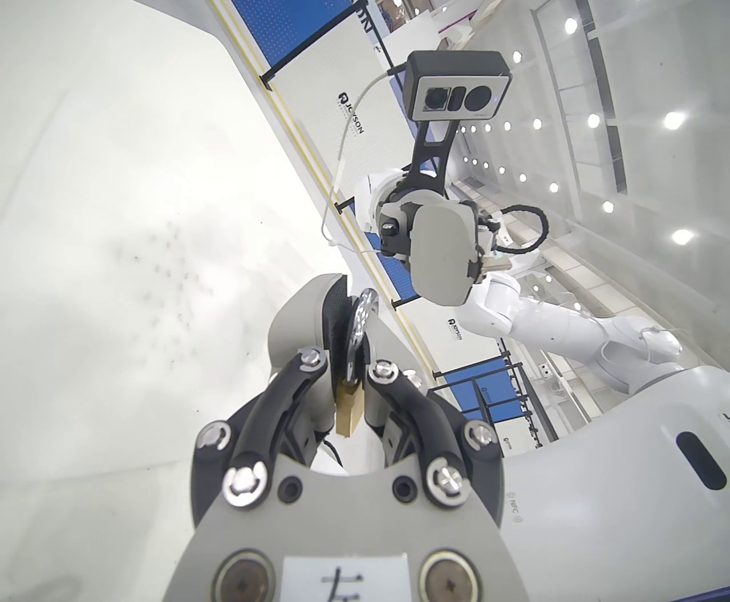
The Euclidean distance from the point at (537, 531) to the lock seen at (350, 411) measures 0.400 m.
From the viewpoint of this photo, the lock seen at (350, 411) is 0.111 m away.
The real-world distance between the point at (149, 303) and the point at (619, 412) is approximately 0.580 m.
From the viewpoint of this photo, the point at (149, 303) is 0.216 m away.
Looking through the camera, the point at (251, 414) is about 0.072 m away.
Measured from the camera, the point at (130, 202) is 0.229 m away.
